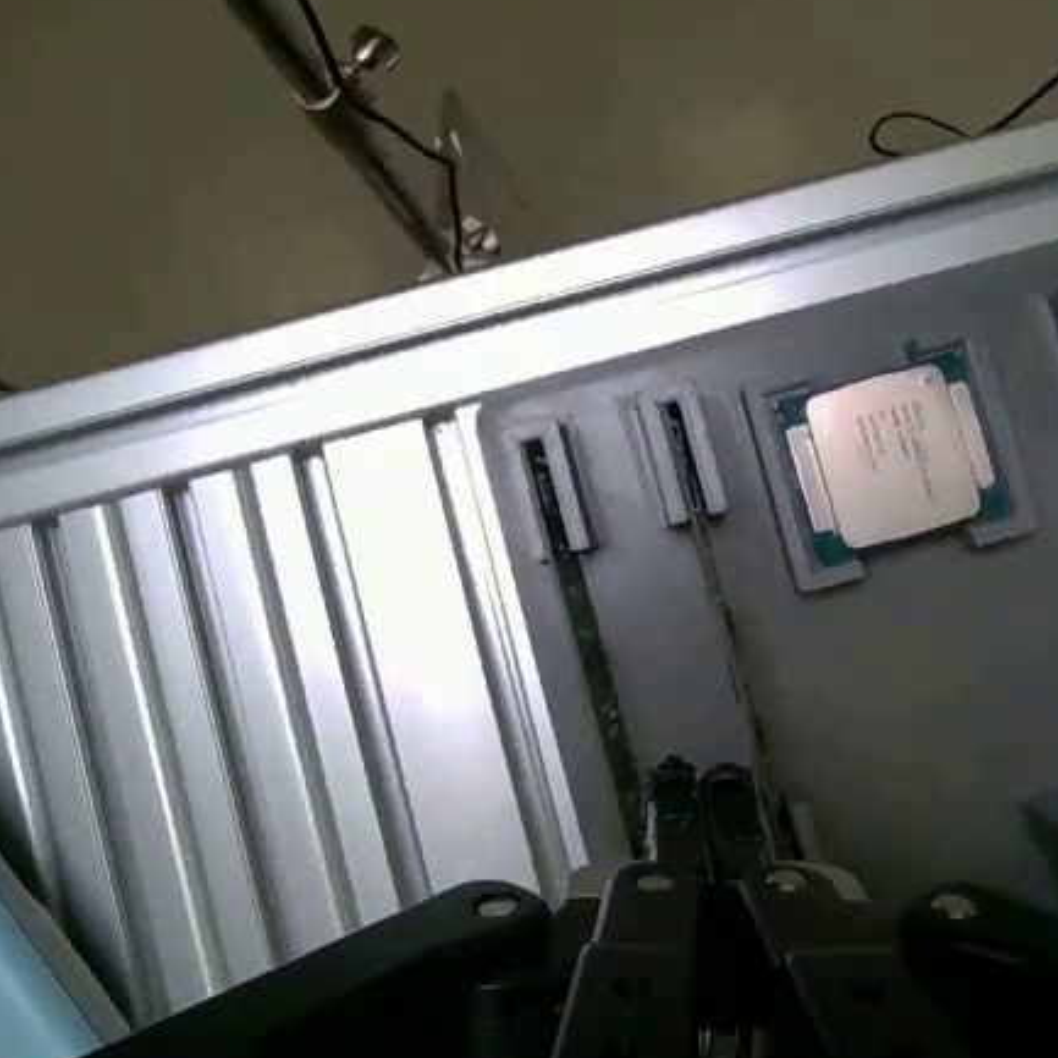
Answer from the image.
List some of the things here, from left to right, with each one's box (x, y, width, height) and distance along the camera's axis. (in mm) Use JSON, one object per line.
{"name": "gray plastic bracket", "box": [508, 420, 88, 142], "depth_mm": 241}
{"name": "gray plastic bracket", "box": [628, 384, 100, 144], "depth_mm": 242}
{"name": "gray plastic bracket", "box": [740, 381, 125, 213], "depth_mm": 252}
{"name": "gray plastic bracket", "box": [904, 340, 132, 210], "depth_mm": 251}

